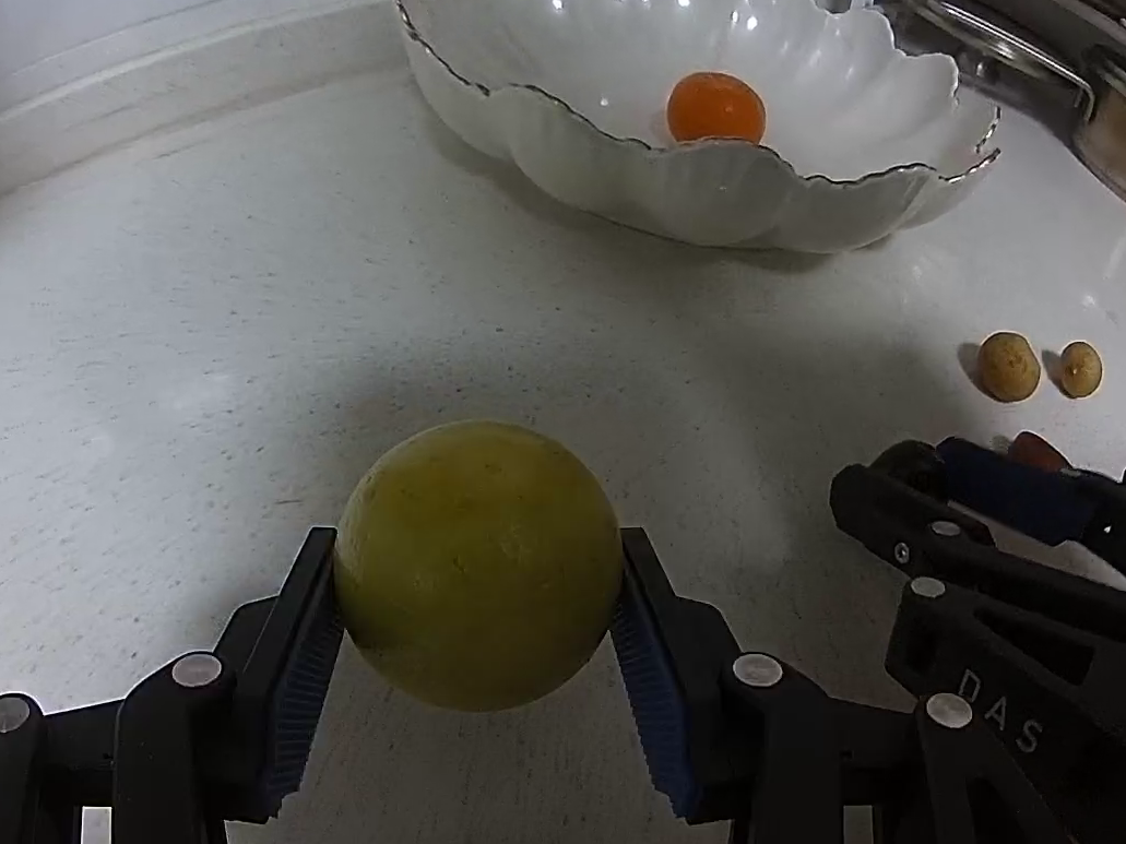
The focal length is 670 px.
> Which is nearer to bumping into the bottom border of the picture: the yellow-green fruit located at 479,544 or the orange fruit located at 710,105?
the yellow-green fruit
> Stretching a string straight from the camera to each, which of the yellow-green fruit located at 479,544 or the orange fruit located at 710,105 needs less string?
the yellow-green fruit
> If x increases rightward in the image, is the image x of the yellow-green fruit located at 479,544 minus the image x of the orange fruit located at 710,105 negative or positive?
negative
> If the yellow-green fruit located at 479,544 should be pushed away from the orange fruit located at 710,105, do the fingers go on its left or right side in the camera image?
right
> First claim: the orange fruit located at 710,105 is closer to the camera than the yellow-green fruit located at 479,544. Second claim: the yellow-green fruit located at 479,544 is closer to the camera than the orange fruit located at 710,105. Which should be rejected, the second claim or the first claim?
the first claim
